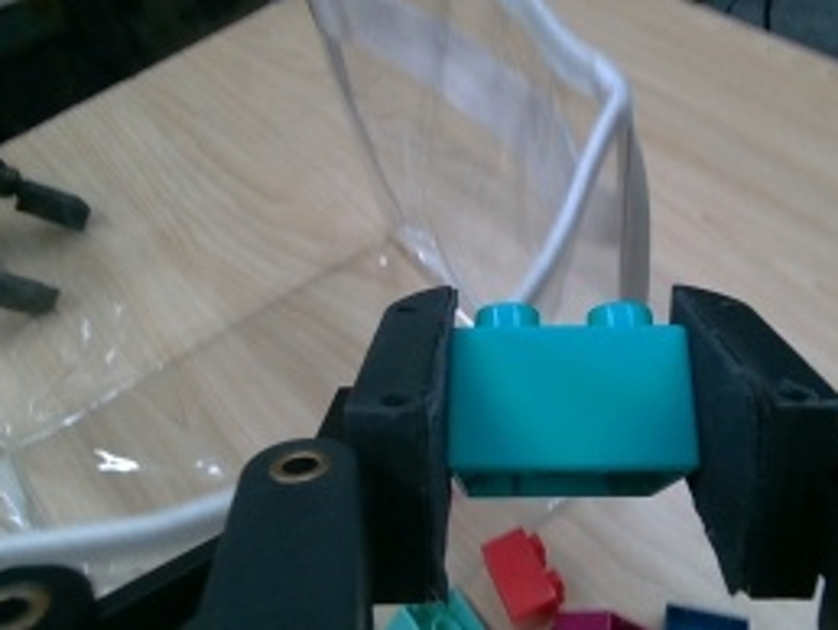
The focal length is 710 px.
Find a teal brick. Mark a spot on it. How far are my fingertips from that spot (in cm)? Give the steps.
Where the fingertips would meet: pixel (557, 333), depth ≈ 11.2 cm
Teal brick: pixel (570, 391), depth ≈ 9.1 cm
Forward = object depth - fingertip depth = 9.1 - 11.2 = -2.1 cm
Right of the fingertips ≈ 0.0 cm
Down from the fingertips ≈ 0.6 cm
Straight-line distance = √(forward² + right² + down²) = √((-2.1)² + 0.0² + 0.6²) = 2.2 cm
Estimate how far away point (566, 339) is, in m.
0.09
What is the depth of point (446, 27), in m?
0.27
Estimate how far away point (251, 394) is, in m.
0.37
